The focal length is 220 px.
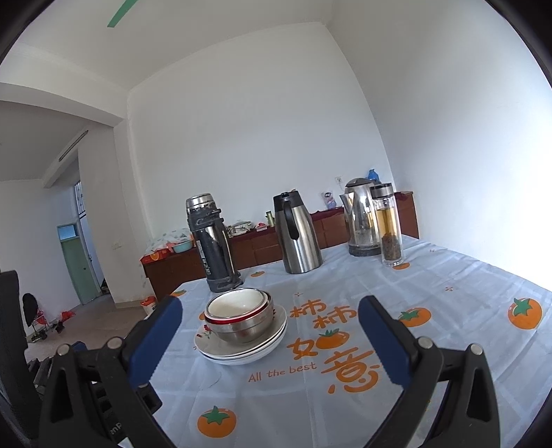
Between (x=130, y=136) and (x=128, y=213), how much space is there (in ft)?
4.303

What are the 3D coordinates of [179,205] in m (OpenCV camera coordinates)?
(-1.378, -0.284, 2.845)

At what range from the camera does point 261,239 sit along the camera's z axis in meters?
2.393

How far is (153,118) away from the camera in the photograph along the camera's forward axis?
272.0 cm

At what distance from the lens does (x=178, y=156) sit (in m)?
2.765

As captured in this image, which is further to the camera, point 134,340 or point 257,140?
point 257,140

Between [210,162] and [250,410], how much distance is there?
290.2 cm

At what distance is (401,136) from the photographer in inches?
81.20

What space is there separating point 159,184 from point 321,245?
2.455m

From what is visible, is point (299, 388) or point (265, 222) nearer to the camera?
point (299, 388)

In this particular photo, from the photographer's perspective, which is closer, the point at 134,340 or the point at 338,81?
the point at 134,340

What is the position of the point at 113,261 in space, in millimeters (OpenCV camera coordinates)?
(-2928, 624, 3005)

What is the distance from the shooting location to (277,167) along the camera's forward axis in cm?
270.0

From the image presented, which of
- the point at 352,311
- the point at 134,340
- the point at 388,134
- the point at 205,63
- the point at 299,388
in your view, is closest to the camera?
the point at 134,340

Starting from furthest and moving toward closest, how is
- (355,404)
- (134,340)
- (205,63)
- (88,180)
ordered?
(88,180)
(205,63)
(355,404)
(134,340)

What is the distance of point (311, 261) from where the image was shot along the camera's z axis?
0.667 metres

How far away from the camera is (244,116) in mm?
2643

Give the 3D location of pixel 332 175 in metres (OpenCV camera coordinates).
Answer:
(0.725, -0.627, 2.663)

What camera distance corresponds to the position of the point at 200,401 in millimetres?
215

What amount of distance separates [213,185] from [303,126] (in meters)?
1.440

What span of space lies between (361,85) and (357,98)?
0.754ft

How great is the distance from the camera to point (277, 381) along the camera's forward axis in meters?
0.242

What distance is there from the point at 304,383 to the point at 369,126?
305.5cm
